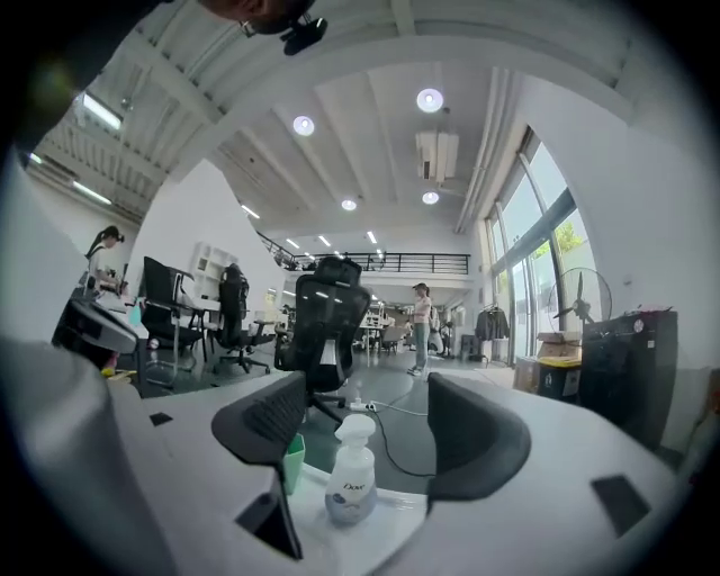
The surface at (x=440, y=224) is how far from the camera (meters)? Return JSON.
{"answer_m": 6.36}
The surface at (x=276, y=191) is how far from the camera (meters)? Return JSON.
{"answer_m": 6.15}
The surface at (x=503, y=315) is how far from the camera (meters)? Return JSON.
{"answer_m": 3.60}
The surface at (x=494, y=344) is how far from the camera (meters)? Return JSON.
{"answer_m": 4.21}
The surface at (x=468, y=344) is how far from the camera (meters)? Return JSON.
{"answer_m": 4.90}
